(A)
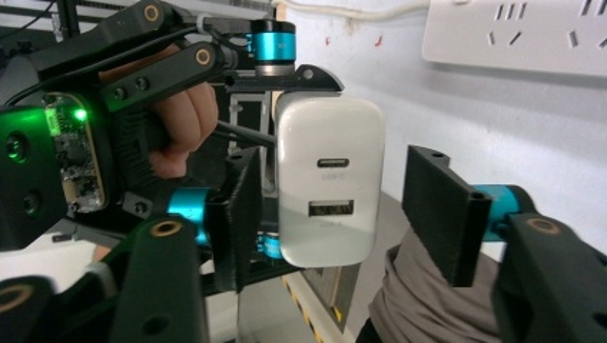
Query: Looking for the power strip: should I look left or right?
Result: right
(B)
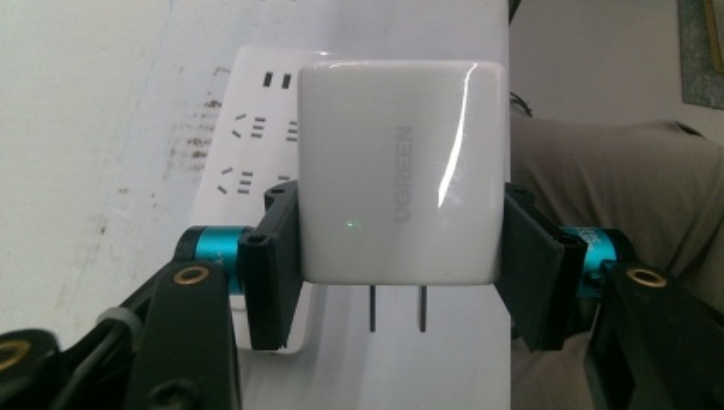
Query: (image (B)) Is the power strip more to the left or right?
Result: left
